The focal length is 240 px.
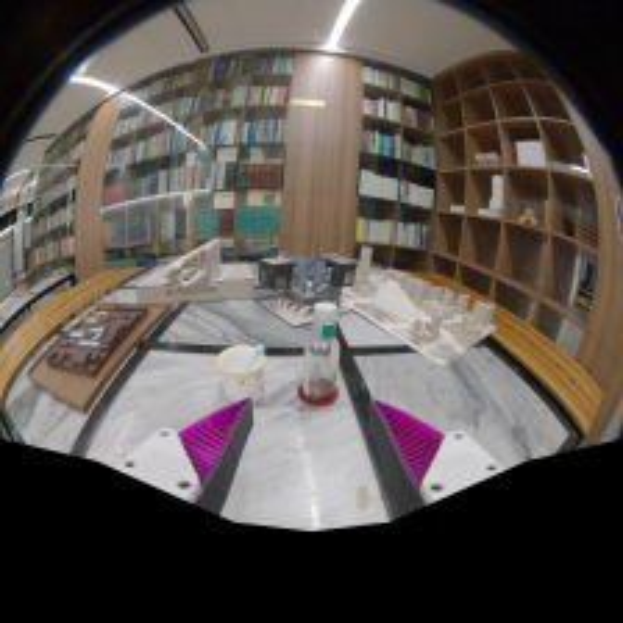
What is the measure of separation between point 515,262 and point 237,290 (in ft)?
7.401

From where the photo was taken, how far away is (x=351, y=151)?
6.748ft

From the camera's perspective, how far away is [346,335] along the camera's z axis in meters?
0.779

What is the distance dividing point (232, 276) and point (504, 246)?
6.660ft

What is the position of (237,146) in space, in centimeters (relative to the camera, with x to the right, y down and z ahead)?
(-72.9, -162.4, 190.6)

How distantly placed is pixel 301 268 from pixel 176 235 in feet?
6.585

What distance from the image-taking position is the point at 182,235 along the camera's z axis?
2.177 metres

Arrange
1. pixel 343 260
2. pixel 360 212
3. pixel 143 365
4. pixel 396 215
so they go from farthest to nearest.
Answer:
pixel 360 212, pixel 396 215, pixel 343 260, pixel 143 365

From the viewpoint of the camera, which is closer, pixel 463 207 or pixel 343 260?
pixel 343 260

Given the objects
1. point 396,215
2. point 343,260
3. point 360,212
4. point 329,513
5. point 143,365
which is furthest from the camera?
point 360,212

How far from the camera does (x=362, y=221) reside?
234.8cm

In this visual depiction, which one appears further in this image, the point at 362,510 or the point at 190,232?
the point at 190,232

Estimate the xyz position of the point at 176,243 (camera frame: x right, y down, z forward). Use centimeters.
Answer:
(-143.7, -71.8, 223.1)

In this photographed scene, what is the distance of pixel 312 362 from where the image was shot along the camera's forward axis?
0.451 meters

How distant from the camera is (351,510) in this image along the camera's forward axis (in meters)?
0.259

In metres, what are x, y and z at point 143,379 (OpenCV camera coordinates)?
(-0.413, 0.169, 0.471)

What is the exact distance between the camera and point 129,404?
1.269ft

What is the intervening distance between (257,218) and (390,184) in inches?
56.26

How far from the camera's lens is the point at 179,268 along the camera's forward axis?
0.900m

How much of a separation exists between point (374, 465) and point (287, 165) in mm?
2422

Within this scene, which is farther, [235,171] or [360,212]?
[360,212]

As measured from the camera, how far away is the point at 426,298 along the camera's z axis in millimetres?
1119

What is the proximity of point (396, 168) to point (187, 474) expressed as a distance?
10.529 feet
